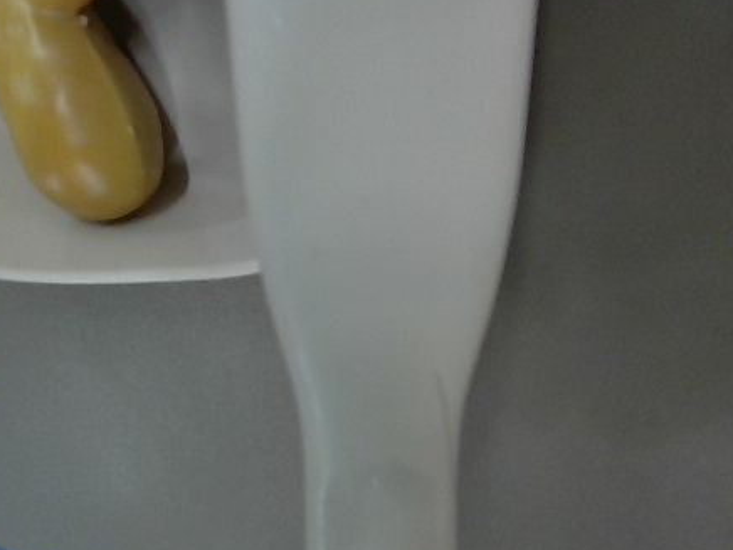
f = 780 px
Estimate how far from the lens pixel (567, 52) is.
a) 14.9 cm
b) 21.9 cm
a
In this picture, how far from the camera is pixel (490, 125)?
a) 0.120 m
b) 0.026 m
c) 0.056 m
a
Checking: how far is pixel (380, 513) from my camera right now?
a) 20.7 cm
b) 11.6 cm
b
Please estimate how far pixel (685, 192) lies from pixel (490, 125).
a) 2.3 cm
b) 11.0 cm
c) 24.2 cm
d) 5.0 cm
d
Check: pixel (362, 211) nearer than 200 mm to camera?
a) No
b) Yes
b
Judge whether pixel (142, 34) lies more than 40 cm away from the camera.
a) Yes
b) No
b
